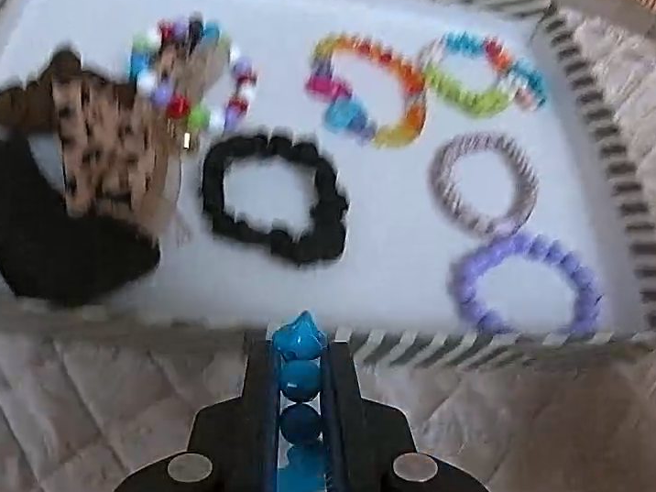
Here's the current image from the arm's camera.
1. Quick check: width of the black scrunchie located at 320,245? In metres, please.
0.061 m.
